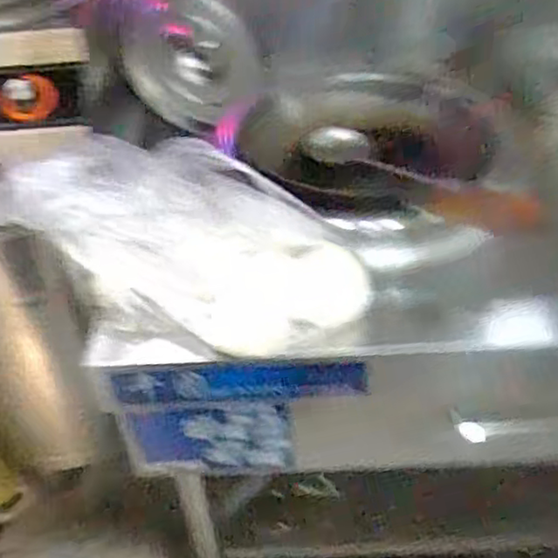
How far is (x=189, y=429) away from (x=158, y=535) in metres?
0.611

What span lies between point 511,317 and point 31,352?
872mm

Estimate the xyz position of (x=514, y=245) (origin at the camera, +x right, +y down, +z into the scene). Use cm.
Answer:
(29.1, -4.1, 81.7)

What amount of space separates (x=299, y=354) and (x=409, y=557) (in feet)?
2.332

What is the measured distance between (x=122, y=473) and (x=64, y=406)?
0.190 meters

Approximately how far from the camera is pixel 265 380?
0.726m

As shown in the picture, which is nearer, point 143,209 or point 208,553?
point 143,209

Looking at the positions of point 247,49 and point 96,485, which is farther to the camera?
point 96,485

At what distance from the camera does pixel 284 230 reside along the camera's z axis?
2.344 ft

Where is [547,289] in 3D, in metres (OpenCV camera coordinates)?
(0.312, 0.012, 0.768)

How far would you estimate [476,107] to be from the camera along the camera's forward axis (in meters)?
1.012

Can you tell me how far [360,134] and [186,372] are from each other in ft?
1.789

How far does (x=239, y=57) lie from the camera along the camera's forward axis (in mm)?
1144

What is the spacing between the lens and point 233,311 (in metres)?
0.699

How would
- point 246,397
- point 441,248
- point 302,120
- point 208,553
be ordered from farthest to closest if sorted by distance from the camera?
point 208,553 > point 302,120 > point 441,248 > point 246,397

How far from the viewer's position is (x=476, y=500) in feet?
3.871

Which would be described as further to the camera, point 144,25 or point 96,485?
point 96,485

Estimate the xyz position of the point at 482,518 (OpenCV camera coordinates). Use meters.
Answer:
(0.363, 0.427, 1.176)

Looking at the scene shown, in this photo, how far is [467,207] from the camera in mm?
828

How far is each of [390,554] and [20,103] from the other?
980 mm

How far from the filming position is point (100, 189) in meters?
0.642

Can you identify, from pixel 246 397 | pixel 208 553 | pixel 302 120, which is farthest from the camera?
pixel 208 553

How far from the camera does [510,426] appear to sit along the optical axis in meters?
0.816
